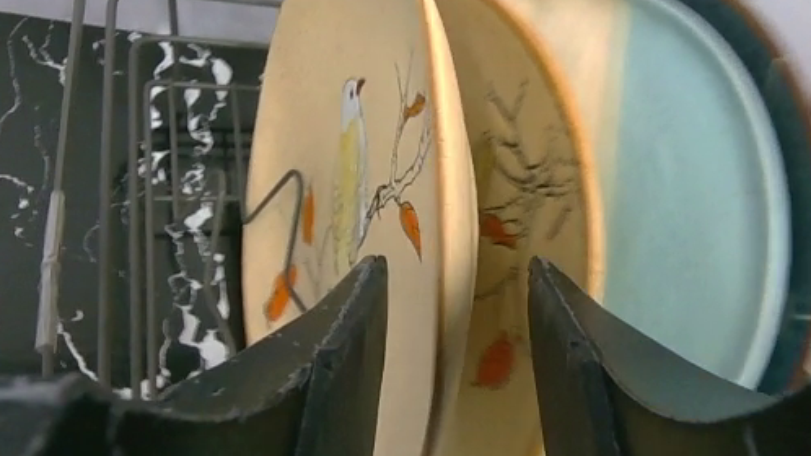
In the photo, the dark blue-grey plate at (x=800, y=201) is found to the right of the gripper.
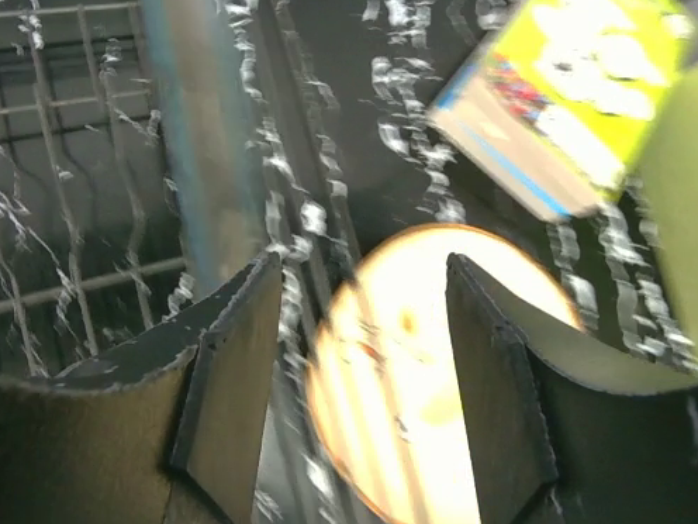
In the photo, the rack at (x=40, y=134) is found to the left of the gripper.
